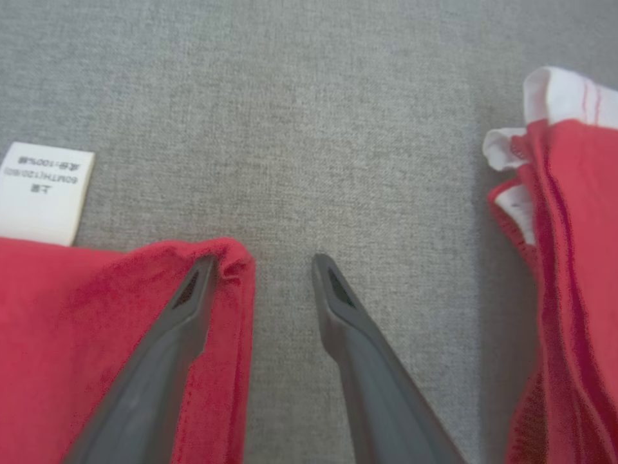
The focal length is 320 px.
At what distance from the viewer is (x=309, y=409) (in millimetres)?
98

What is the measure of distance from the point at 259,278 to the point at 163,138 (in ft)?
0.193

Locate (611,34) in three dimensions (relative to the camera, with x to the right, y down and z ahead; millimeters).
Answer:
(164, -107, 185)

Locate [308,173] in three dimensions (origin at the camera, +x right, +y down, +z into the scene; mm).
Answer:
(0, -21, 116)

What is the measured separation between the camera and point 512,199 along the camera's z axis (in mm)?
114

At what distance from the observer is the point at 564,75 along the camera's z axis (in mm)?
107

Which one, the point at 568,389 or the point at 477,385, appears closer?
the point at 568,389

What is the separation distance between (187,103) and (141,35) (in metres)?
0.033

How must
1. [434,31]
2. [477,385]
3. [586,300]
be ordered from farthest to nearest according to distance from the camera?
[434,31], [477,385], [586,300]

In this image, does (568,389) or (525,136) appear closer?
(568,389)

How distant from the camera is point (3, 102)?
0.320 feet

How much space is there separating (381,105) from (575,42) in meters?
0.123

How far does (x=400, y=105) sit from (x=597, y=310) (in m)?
0.093

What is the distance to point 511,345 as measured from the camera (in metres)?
0.120

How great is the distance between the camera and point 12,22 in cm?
10.6

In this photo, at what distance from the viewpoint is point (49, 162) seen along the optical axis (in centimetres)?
9.5

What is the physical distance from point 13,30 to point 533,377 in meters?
0.227

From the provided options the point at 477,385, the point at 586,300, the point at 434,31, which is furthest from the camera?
the point at 434,31

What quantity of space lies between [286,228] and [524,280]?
9.5 centimetres

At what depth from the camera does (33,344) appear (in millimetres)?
84

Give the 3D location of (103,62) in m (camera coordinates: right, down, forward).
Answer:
(-0.074, -0.061, 0.109)

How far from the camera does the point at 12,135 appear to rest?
0.313 ft

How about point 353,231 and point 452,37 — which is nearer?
point 353,231
